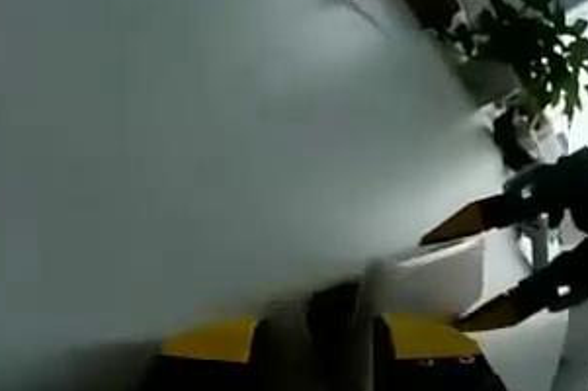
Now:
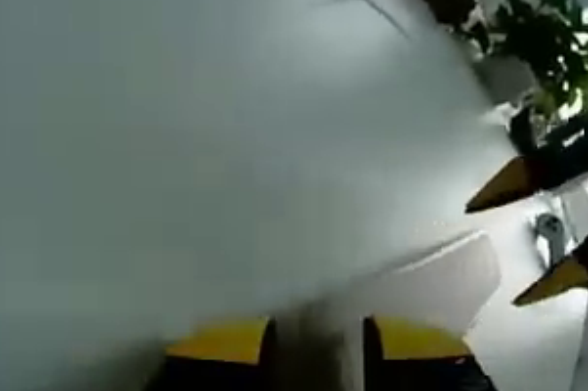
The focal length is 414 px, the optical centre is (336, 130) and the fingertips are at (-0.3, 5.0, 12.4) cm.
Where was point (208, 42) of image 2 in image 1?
[199, 49]
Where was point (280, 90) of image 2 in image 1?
[267, 94]
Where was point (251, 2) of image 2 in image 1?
[240, 10]
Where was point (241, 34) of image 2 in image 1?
[230, 41]
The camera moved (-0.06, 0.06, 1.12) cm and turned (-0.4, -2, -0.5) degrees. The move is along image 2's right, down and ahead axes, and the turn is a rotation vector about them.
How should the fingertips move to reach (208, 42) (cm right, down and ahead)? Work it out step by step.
Match in image 1: (199, 49)
Lens distortion: small
With the camera's turn undone = (199, 49) rotated by (0.4, 2, 0.5) degrees = (215, 46)
Shift in x = 215 - 208 = 7 px, too small to triangulate
Depth by eye: about 20.3 cm
Right of the camera: about -6.6 cm
Down from the camera: about -4.6 cm
Offset = (right, down, depth) - fingertips = (-6.6, -4.6, 20.3) - (-0.3, 5.0, 12.4) = (-6.3, -9.6, 7.9) cm
If I closed now, would that point be between the fingertips? no
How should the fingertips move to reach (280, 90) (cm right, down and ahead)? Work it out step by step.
Match in image 1: (267, 94)
Lens distortion: small
With the camera's turn undone = (267, 94) rotated by (0.4, 2, 0.5) degrees = (282, 91)
Shift in x = 282 - 280 = 2 px, too small to triangulate
Depth by eye: about 23.7 cm
Right of the camera = (x - centre x) * depth / focal length = (280 - 336) * 23.7 / 414 = -3.2 cm
Down from the camera = (y - centre y) * depth / focal length = (90 - 130) * 23.7 / 414 = -2.3 cm
Offset = (right, down, depth) - fingertips = (-3.2, -2.3, 23.7) - (-0.3, 5.0, 12.4) = (-2.9, -7.3, 11.3) cm
If I closed now, would that point be between the fingertips? no
